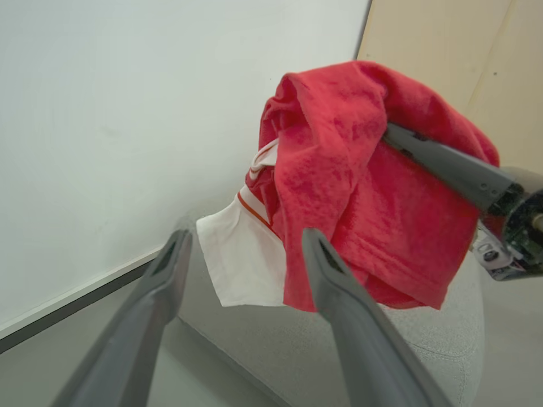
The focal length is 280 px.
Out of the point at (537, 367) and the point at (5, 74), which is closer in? The point at (5, 74).
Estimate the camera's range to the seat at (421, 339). 36.8 centimetres.
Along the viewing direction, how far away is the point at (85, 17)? 44.1 centimetres.
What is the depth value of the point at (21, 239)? 46.6 centimetres.
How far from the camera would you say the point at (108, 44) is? 49.0 centimetres.
